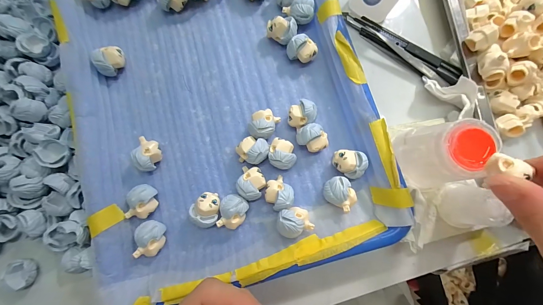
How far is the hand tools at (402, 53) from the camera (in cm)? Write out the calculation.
Opposite edges: (344, 19), (458, 81)
Actual size ≈ 12.6 cm
Size in the image = √((458 - 344)² + (81 - 19)²) = 130 px
Focal length ≈ 240 px
Distance = focal length · actual size / size in the image = 240 · 12.6 / 130 = 23.3 cm
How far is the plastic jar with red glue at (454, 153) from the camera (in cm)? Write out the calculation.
Opposite edges: (398, 163), (501, 139)
Actual size ≈ 7.8 cm
Size in the image = √((501 - 398)² + (163 - 139)²) = 106 px
Distance = focal length · actual size / size in the image = 240 · 7.8 / 106 = 17.7 cm
